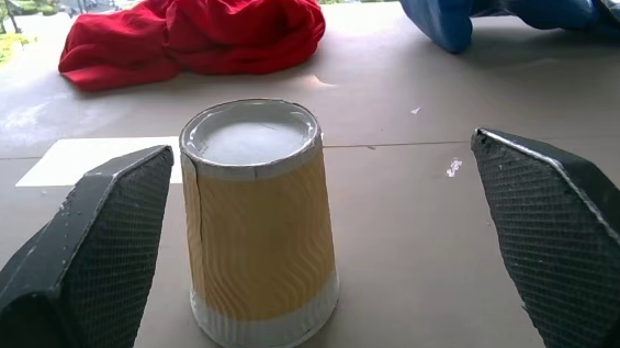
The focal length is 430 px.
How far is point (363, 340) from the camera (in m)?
0.18
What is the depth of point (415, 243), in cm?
22.5
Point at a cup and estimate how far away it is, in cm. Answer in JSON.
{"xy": [259, 223], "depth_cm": 14.9}
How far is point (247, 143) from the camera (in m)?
0.16
